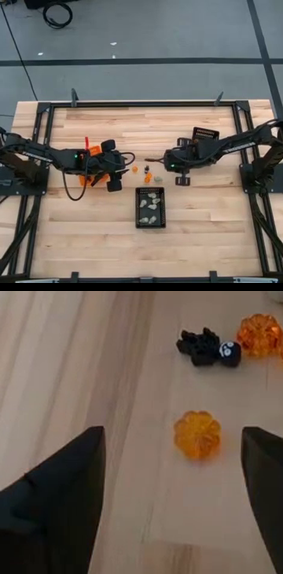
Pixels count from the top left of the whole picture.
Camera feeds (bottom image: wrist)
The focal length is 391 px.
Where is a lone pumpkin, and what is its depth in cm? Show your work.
Pixel: (198, 436)
Edge pixels: (197, 410), (197, 460)
Apparent size = 460 - 410 = 50 px
Physical size ≈ 2.4 cm
Depth = focal length · physical size / apparent size = 391 · 2.4 / 50 = 18.8 cm
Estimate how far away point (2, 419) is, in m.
0.23
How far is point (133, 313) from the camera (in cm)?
24.2
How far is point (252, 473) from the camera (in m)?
0.10
